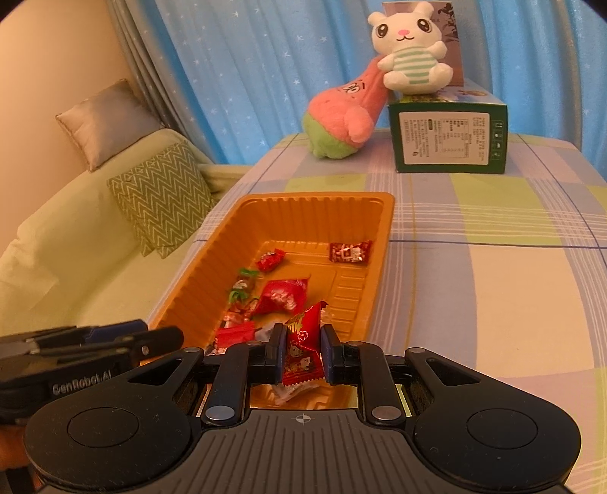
The range from the camera to pixel x=235, y=328 is 271 mm.
The distance from pixel x=309, y=326 to pixel x=145, y=99 is 1647 mm.
The distance of pixel x=380, y=402 from pixel x=235, y=328 is about 229 mm.
The depth of pixel x=380, y=402 is 61 mm.
Pixel x=224, y=229 has a depth from the camera of 360 mm.
The distance between the camera and pixel x=245, y=158 comes out to 1300 mm.
The distance from pixel x=224, y=229 to pixel x=245, y=158 is 1064 mm.
Seen from the camera, pixel x=436, y=43 lies at a depth of 320 mm.
